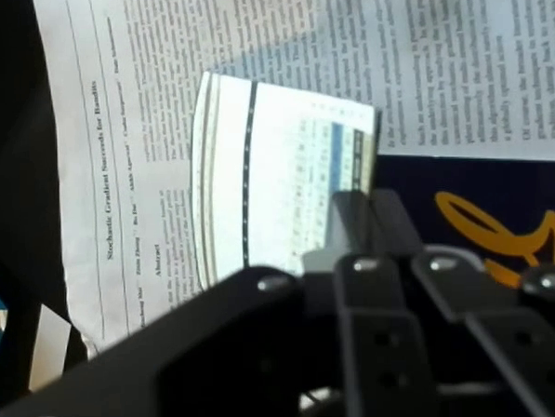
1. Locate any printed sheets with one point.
(x=438, y=22)
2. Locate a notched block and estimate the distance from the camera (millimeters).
not visible
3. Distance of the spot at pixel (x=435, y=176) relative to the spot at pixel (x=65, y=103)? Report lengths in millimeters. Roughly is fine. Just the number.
202
